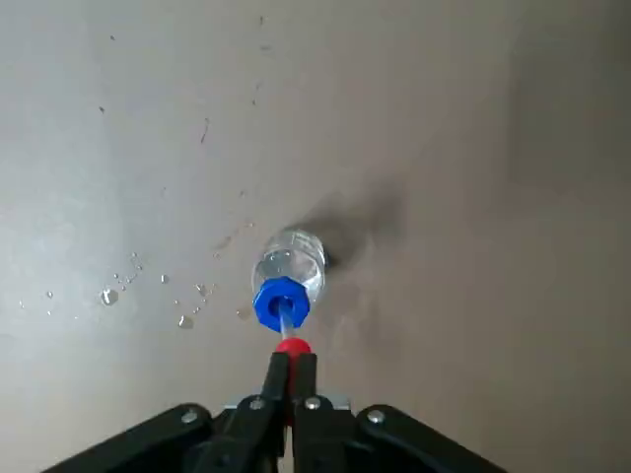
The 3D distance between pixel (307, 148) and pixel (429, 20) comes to 14 cm.
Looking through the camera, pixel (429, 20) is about 29 cm away.
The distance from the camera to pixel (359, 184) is 33 cm.
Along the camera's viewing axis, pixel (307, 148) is 32 cm out.
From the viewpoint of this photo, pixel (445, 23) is 29 cm away.
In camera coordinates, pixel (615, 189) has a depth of 33 cm.
